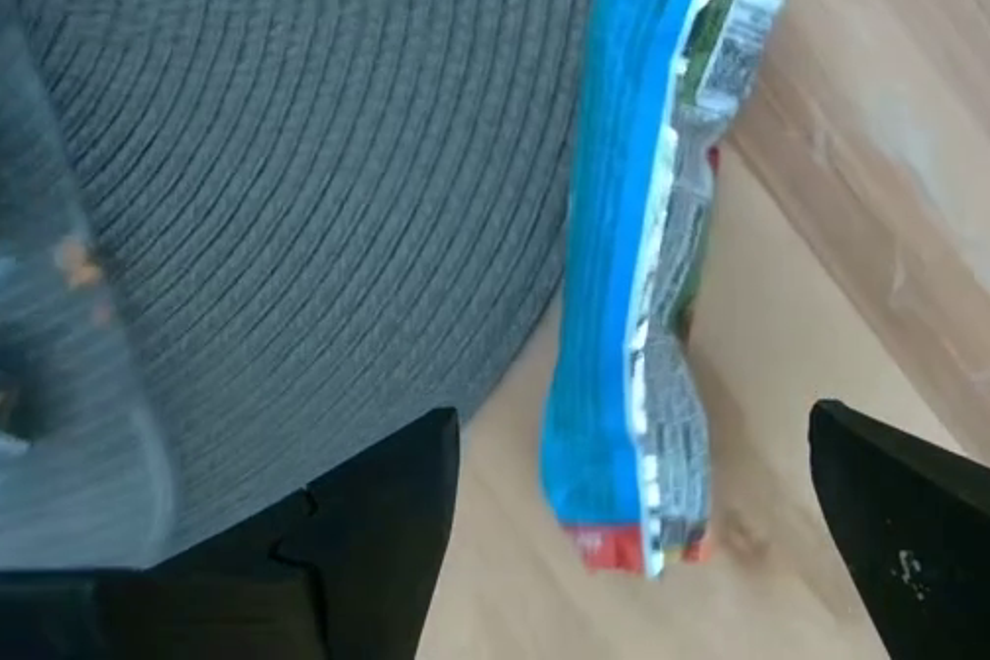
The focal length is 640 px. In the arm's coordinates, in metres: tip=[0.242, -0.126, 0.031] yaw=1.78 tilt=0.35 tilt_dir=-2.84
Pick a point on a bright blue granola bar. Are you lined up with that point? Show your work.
Bright blue granola bar: pixel (641, 287)
Where the gripper would land: (626, 413)
Gap right in the picture ≈ 0.003 m
Gap up in the picture ≈ 0.024 m
Picture right, in the arm's axes = (cos(yaw), sin(yaw)) = (cos(1.78), sin(1.78)) = (-0.208, 0.978)
Picture up, in the arm's axes = (-sin(yaw), cos(yaw)) = (-0.978, -0.208)
Move = gap right × picture right + gap up × picture up = 0.003 × (-0.208, 0.978) + 0.024 × (-0.978, -0.208) = (-0.024, -0.002) m
Target = tip + move = (0.242, -0.126) + (-0.024, -0.002) = (0.218, -0.128) m
Length of the move = √((-0.024)² + (-0.002)²) = 0.024 m
Lined up (within 0.02 m)? 0.024 ≥ 0.02, so no
